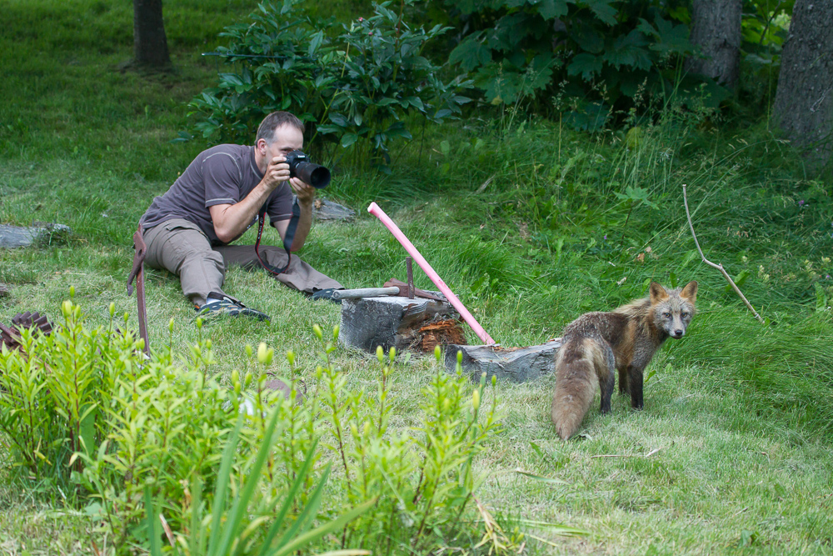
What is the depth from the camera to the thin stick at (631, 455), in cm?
591.4
